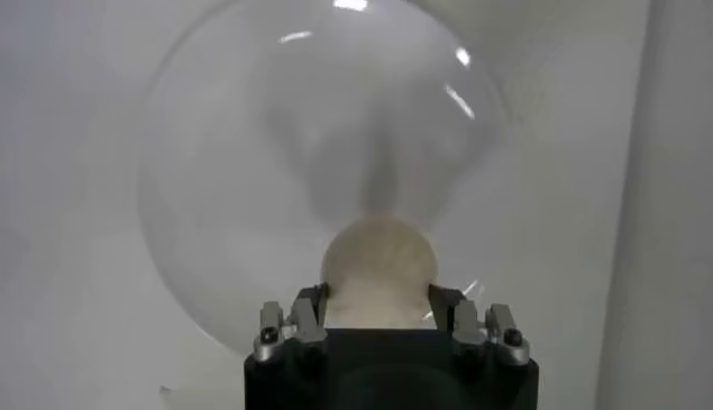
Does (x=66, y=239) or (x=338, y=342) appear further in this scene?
(x=66, y=239)

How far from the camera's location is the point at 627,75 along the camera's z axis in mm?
350

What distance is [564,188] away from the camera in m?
0.347

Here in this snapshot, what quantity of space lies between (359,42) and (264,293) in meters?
0.223

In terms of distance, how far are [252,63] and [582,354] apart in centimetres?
41.0

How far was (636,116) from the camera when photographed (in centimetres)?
35.4

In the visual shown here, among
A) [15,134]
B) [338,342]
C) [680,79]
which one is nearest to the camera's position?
[338,342]

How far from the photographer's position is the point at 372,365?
13.9 cm

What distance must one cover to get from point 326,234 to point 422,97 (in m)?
0.144

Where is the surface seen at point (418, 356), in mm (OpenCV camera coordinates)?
(25, 61, 146)

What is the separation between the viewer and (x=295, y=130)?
12.06 inches

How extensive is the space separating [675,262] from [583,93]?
0.171 meters

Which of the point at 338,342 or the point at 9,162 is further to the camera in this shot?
the point at 9,162

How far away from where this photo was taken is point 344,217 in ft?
1.045

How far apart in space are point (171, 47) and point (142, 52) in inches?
0.89

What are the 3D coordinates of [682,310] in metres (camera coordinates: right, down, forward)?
(0.275, 0.089, 0.304)

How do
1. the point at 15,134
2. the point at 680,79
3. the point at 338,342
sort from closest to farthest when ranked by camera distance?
the point at 338,342 < the point at 15,134 < the point at 680,79

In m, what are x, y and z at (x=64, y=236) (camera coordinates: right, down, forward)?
(-0.231, 0.025, 0.291)

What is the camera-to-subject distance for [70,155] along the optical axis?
28.9 cm

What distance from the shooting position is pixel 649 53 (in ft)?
1.155

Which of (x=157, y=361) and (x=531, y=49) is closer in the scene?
(x=157, y=361)

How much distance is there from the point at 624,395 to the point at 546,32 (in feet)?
1.166

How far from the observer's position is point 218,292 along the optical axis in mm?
304
